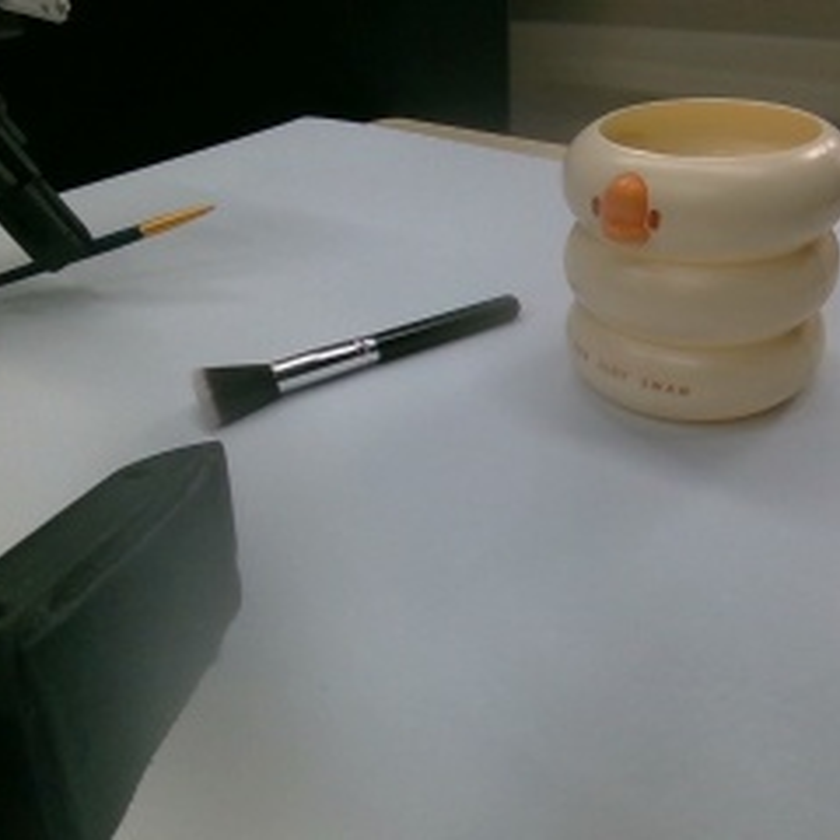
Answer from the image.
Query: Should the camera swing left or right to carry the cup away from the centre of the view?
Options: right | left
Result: left
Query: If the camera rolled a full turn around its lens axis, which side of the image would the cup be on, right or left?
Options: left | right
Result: right
